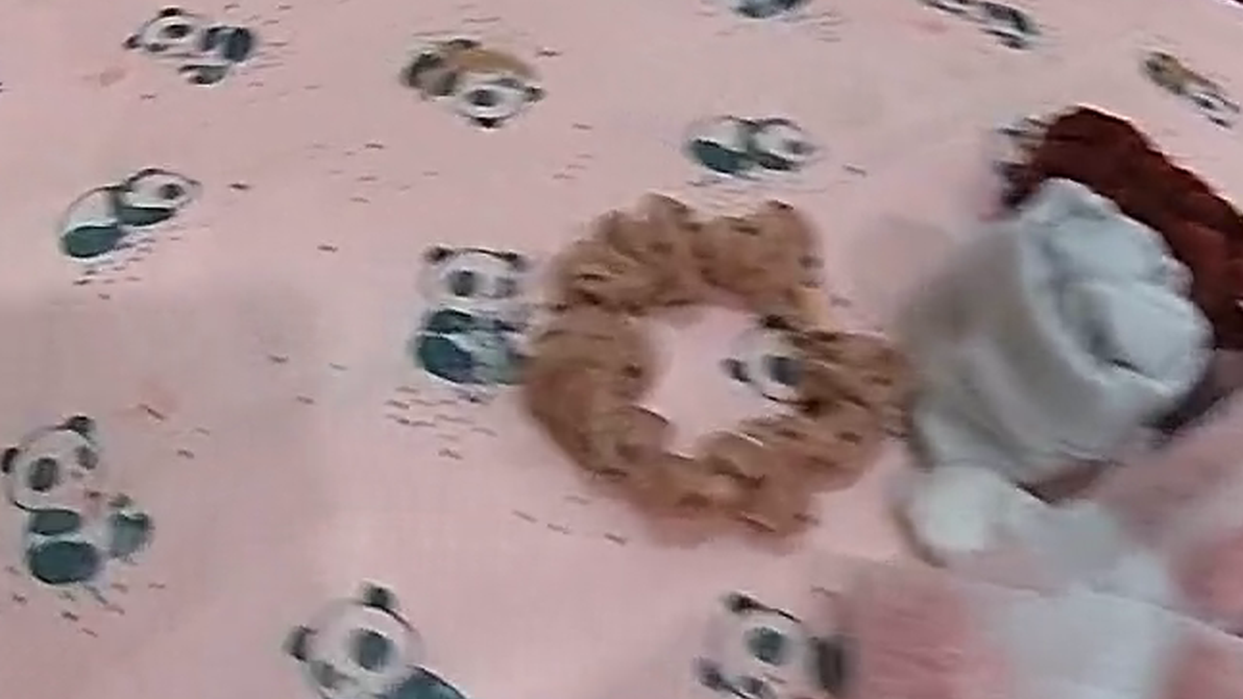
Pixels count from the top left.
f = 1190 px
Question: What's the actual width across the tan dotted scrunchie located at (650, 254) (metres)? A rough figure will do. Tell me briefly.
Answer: About 0.07 m.

